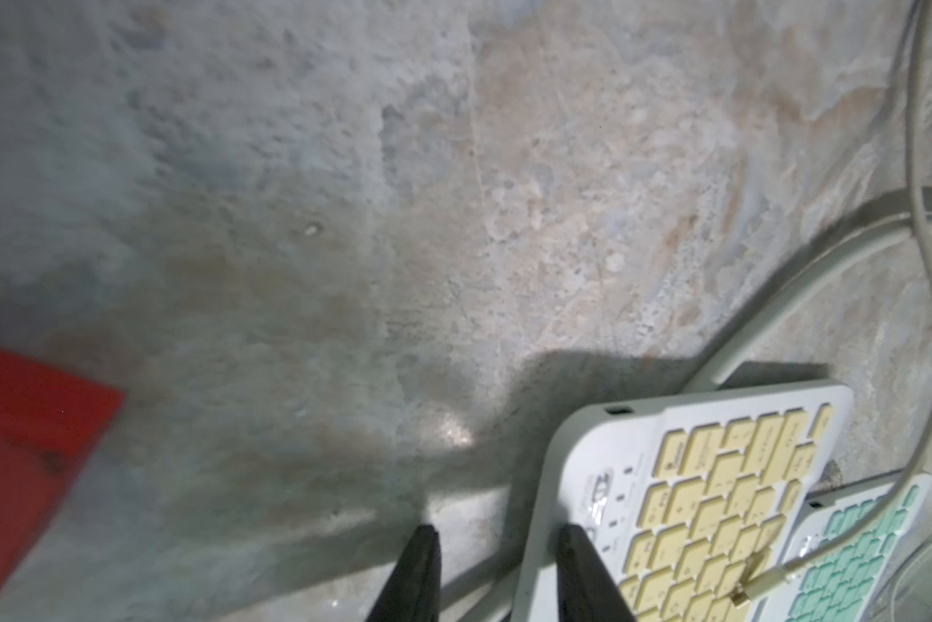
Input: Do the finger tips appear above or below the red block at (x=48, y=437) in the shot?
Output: below
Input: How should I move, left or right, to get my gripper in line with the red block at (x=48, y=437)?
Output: left
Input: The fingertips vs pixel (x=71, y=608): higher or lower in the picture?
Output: higher
